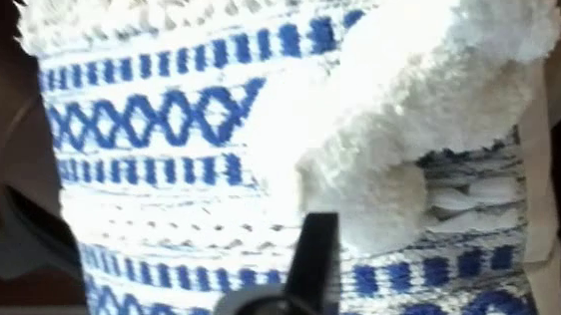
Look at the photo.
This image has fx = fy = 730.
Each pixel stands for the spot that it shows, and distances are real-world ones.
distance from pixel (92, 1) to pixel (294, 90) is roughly 28 centimeters
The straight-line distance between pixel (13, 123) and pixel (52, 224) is 22 centimeters.
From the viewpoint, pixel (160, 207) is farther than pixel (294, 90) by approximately 18 centimeters.
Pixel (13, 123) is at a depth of 73 centimeters.
